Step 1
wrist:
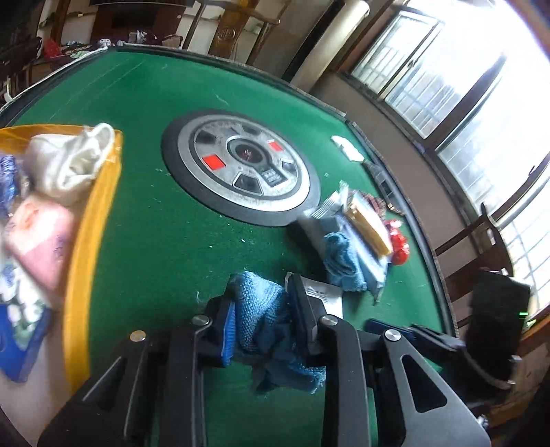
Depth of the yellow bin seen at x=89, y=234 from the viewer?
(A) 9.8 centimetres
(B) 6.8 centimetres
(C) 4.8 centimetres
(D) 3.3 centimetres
A
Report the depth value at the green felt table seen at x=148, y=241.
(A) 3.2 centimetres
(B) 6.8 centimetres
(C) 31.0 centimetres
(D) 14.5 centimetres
D
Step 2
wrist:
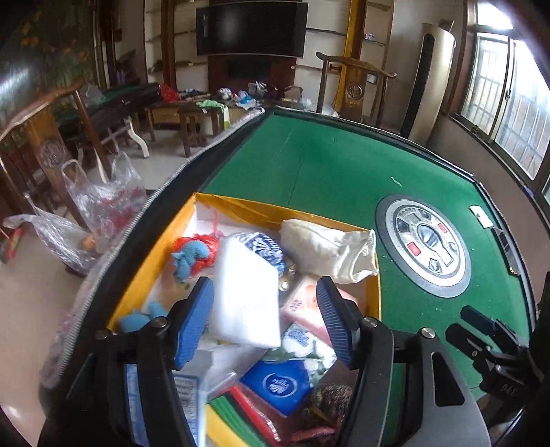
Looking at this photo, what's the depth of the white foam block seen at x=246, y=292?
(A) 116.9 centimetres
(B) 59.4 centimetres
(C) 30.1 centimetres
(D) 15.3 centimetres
D
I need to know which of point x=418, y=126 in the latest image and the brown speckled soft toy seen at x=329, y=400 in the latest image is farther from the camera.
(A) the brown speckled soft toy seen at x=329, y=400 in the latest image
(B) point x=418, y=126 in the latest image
B
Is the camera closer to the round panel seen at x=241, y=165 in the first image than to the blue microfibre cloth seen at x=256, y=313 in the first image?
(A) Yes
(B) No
B
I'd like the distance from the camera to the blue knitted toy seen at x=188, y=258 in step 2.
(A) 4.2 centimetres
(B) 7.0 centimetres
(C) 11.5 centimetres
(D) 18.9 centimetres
D
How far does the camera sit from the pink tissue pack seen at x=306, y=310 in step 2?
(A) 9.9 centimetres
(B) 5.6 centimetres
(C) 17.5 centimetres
C
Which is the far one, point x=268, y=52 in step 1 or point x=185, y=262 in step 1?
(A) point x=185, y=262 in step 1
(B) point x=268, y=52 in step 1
B
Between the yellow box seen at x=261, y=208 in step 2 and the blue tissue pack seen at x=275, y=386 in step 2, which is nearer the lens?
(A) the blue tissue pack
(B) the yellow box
A
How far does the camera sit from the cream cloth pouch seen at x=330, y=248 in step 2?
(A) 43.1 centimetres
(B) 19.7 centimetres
B
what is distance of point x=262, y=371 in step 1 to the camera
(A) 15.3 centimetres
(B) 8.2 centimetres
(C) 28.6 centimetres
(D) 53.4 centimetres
B
